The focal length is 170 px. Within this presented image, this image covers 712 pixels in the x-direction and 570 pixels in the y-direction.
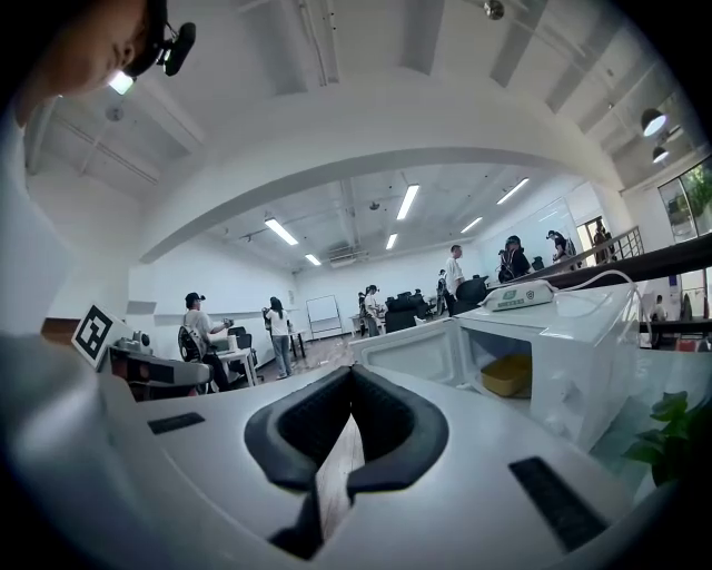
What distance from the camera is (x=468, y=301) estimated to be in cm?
103.6

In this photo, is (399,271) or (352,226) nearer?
(352,226)

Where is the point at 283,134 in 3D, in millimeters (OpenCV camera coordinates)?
(-626, -1321, 1147)

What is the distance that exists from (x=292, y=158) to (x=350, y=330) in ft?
16.41

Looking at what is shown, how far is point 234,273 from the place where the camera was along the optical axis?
339.2 centimetres

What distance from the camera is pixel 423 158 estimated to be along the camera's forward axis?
1.18 metres

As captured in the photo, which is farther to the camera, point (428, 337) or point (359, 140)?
point (359, 140)

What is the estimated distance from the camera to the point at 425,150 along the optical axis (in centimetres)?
109.6

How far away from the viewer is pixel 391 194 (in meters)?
3.86

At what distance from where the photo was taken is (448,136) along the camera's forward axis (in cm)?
107.1

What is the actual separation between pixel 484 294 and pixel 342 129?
1633 millimetres

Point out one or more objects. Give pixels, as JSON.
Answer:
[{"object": "container", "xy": [506, 376]}]

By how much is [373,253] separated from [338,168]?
4.44 metres

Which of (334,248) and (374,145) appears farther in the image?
(334,248)

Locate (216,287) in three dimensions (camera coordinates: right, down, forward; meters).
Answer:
(-2.743, 0.108, 2.833)

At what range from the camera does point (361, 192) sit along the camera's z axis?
3.57 meters

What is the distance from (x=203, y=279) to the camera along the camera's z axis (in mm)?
2527

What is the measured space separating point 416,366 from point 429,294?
5354mm
